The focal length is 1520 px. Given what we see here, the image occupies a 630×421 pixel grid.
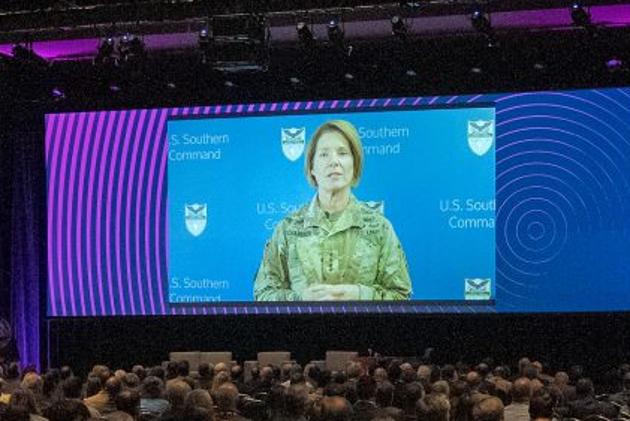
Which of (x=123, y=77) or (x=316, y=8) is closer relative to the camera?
(x=316, y=8)

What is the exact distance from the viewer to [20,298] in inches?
870

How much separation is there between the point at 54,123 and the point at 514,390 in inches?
473

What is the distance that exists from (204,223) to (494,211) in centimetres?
396

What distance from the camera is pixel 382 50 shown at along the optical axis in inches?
789

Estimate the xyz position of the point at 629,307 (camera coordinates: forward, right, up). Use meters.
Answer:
(18.92, 3.91, -1.21)

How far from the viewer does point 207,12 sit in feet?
50.8

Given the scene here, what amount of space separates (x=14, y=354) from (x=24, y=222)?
1.93 metres

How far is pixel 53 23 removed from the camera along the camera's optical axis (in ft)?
53.3

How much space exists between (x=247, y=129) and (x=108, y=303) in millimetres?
3249

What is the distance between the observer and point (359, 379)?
37.8 ft

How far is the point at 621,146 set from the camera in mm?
19189

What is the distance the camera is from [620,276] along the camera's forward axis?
19.0 meters

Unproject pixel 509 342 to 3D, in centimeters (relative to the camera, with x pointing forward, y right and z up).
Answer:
(1959, 251, -170)

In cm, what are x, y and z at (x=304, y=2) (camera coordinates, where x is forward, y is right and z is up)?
(1545, -11, 211)

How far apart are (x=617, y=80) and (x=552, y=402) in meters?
9.30

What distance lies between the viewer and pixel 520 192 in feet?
63.7

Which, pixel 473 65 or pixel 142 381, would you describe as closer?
pixel 142 381

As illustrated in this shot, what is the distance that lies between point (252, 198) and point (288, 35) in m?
2.22

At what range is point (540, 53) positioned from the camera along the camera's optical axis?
19750mm

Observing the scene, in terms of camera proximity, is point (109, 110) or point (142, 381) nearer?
point (142, 381)
